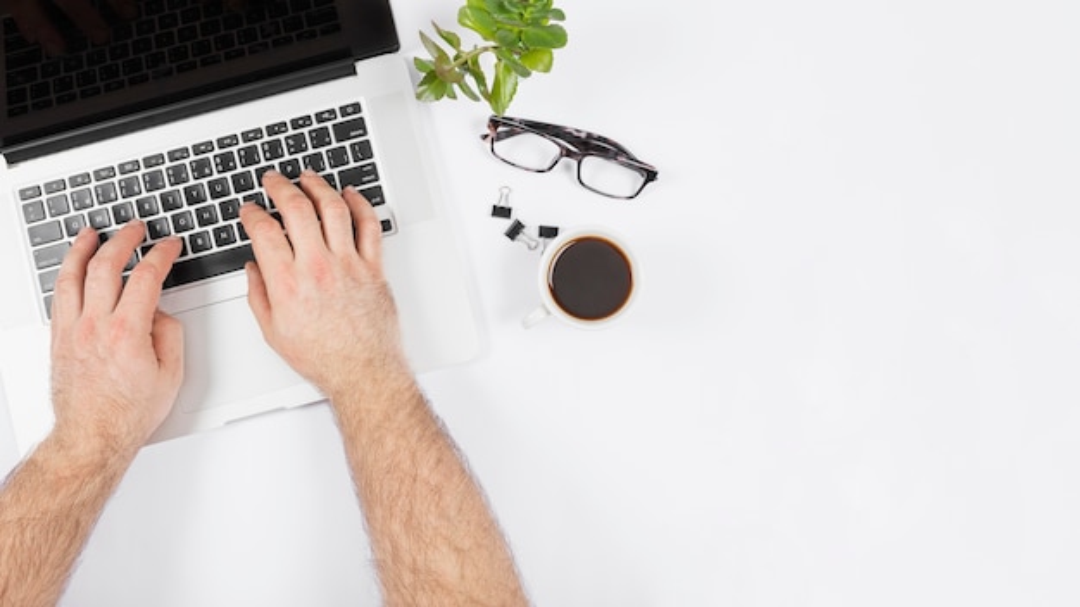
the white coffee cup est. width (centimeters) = 8
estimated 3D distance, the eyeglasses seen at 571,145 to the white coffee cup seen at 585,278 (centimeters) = 11
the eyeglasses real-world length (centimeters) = 14
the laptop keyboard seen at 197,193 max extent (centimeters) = 27
